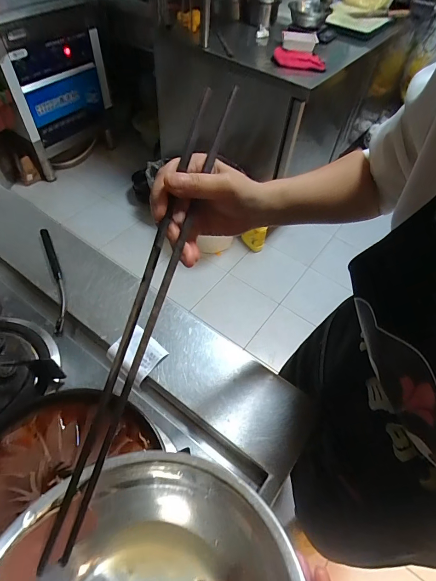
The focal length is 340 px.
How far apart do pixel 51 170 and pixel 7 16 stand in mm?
781

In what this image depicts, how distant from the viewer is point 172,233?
0.283 metres

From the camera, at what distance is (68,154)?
188.6cm

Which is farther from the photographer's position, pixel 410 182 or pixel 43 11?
pixel 43 11

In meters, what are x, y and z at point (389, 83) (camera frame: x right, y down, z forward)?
(1.182, -1.423, 2.320)

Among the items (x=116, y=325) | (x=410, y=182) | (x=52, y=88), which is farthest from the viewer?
(x=52, y=88)

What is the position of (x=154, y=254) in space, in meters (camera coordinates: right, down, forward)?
(-0.051, -0.029, 0.272)

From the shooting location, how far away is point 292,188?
1.188ft

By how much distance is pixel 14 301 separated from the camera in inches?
22.60

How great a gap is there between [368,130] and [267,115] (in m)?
1.222

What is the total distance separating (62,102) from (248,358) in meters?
1.503

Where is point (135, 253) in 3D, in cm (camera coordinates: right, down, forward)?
(-42.5, -18.9, 174.4)

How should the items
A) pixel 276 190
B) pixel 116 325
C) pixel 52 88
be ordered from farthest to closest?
1. pixel 52 88
2. pixel 116 325
3. pixel 276 190

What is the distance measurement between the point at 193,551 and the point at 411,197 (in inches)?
13.36

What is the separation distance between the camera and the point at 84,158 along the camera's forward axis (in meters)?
1.960

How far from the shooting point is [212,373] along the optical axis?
1343 millimetres

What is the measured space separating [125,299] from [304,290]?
1183 mm

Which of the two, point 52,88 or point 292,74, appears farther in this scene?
point 52,88

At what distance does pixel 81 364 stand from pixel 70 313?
95 millimetres

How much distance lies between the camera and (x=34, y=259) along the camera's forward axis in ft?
2.046

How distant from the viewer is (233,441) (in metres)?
0.468

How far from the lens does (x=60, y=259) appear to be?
2.035 ft
